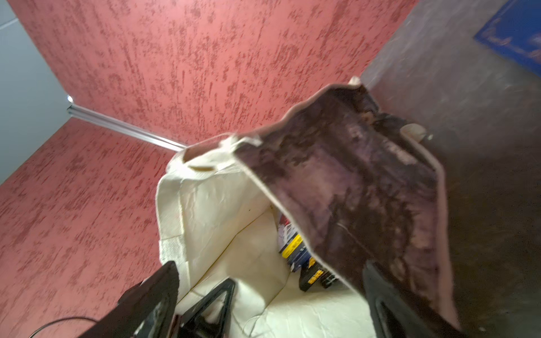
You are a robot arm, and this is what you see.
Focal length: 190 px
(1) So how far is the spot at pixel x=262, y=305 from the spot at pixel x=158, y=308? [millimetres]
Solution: 253mm
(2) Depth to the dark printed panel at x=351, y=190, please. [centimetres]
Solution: 14cm
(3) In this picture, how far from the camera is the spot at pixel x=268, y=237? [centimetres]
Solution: 42cm
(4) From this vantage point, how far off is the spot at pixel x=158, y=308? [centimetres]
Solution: 8cm
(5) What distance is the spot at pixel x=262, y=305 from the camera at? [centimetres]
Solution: 29cm
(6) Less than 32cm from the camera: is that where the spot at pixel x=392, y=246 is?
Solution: yes
